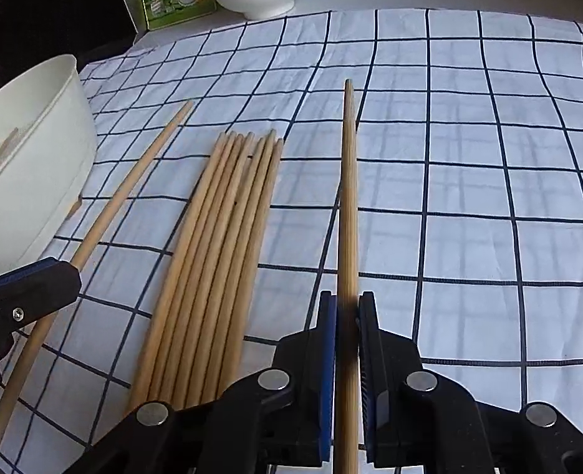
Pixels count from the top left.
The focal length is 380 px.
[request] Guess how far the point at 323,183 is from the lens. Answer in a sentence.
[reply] The point at 323,183 lies at roughly 219 millimeters from the camera.
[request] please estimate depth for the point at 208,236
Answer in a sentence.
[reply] From where the picture was taken, the point at 208,236 is about 206 millimeters away.
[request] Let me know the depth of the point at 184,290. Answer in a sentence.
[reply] The camera sees the point at 184,290 at a depth of 188 millimeters.
